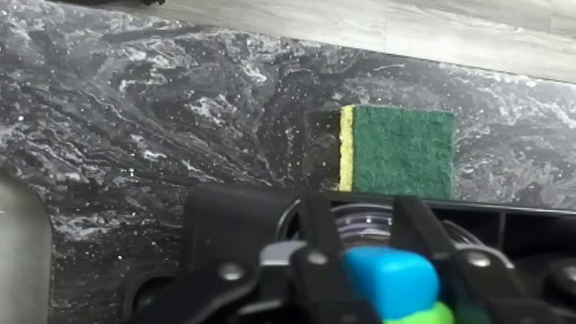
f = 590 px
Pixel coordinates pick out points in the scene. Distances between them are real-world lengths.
Pixel x=497, y=165 to pixel x=110, y=26, how far?
=> about 29.3 cm
Now determine: pixel x=23, y=111 or pixel x=320, y=1, which is farther from the camera?
=> pixel x=320, y=1
Find the depth of pixel x=110, y=26.
=> about 31.5 cm
